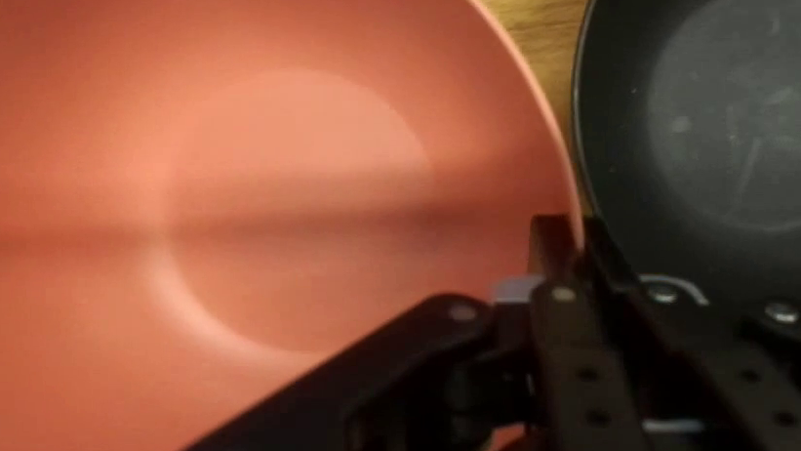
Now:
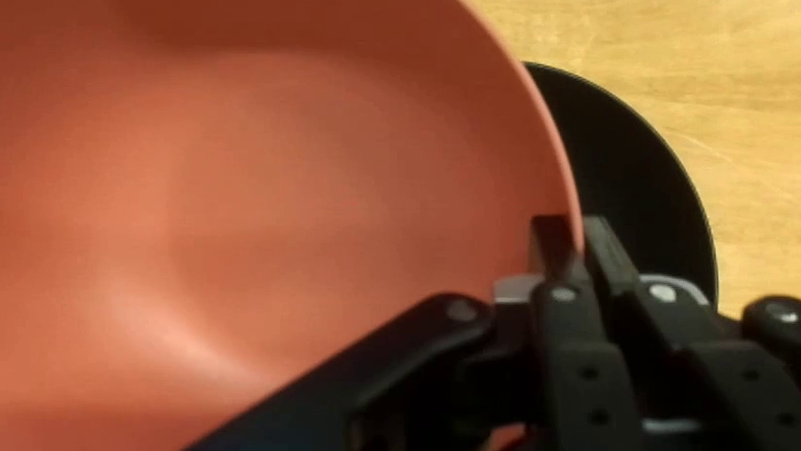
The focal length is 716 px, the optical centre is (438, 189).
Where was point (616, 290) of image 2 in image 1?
on the gripper
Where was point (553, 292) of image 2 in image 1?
on the gripper
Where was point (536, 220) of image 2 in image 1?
on the gripper
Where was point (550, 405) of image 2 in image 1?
on the gripper
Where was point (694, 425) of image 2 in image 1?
on the gripper
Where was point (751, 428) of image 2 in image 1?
on the gripper
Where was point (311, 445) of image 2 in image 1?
on the gripper
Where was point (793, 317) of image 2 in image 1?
on the gripper
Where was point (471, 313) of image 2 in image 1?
on the gripper
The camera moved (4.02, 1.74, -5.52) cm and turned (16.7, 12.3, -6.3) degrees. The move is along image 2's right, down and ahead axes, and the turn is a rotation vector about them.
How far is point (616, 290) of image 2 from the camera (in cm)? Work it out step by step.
Same point in image 1: it moves with the camera, so can't triangulate
Depth by eye ≈ 13.6 cm
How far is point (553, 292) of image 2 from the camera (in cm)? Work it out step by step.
Same point in image 1: it moves with the camera, so can't triangulate
Depth by eye ≈ 12.7 cm
